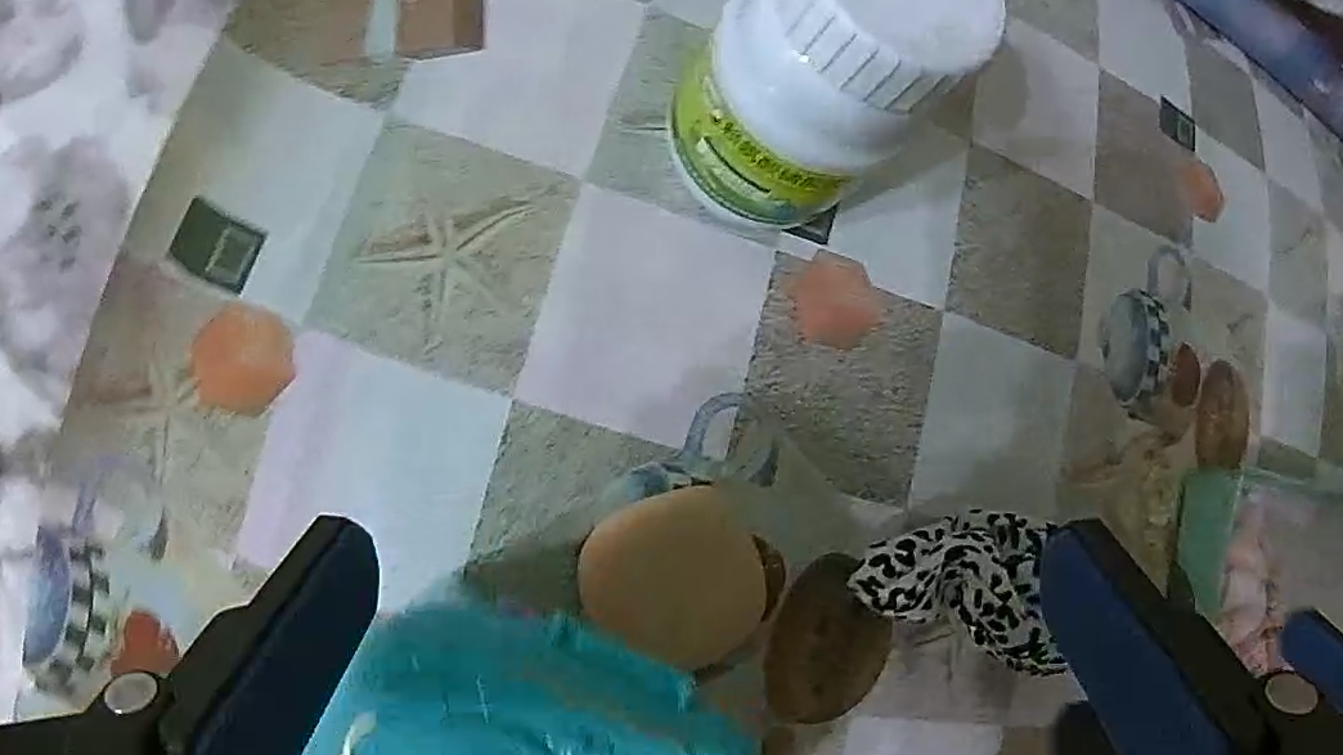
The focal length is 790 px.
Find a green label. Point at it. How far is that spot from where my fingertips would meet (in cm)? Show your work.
Where the fingertips would meet: at (702, 506), depth: about 13.1 cm
Green label: at (732, 167), depth: about 20.1 cm
Forward = object depth - fingertip depth = 20.1 - 13.1 = 7.0 cm
Right of the fingertips: about 0.8 cm
Down from the fingertips: about -6.9 cm
Total distance = sqrt(forward^2 + right^2 + down^2) = sqrt(7.0^2 + 0.8^2 + (-6.9)^2) = 9.9 cm
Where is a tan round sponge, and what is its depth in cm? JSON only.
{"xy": [668, 574], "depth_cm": 19.6}
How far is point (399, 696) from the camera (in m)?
0.11
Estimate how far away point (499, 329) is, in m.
0.21
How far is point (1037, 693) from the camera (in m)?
0.23
